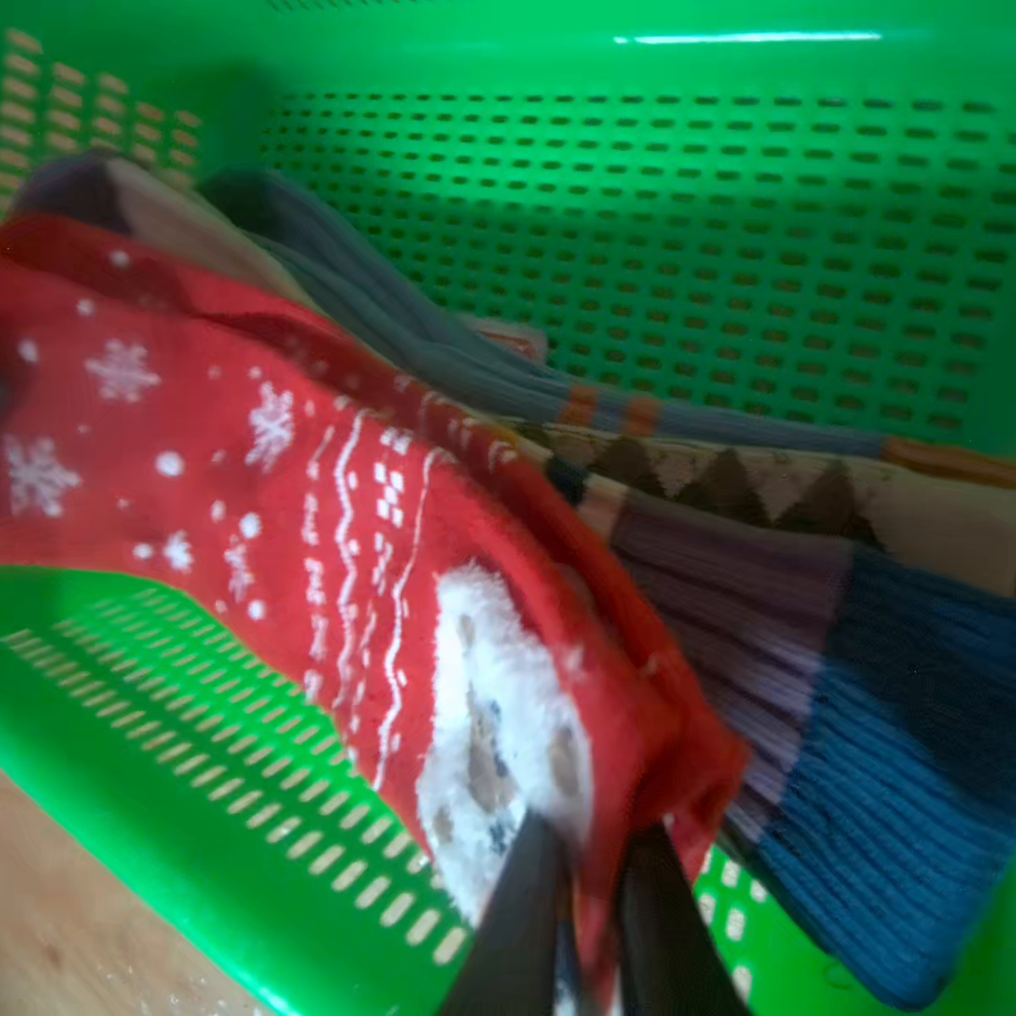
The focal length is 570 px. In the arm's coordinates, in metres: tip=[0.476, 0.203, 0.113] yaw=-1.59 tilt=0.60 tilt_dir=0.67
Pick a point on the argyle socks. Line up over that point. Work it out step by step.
Argyle socks: pixel (765, 485)
Spot straight below the gripper: (714, 666)
Error right in the picture: about 0.020 m
Error up in the picture: about 0.053 m
Picture right, in the arm's axes = (cos(yaw), sin(yaw)) = (cos(-1.59), sin(-1.59)) = (-0.019, -1.000)
Picture up, in the arm's axes = (-sin(yaw), cos(yaw)) = (1.000, -0.019)
Move = error right * picture right + error up * picture up = 0.020 * (-0.019, -1.000) + 0.053 * (1.000, -0.019) = (0.053, -0.021) m
Target = tip + move = (0.476, 0.203) + (0.053, -0.021) = (0.529, 0.182) m
Length of the move = sqrt(0.053^2 + (-0.021)^2) = 0.057 m
Lined up before the move (within 0.02 m)? 0.057 >= 0.02, so no
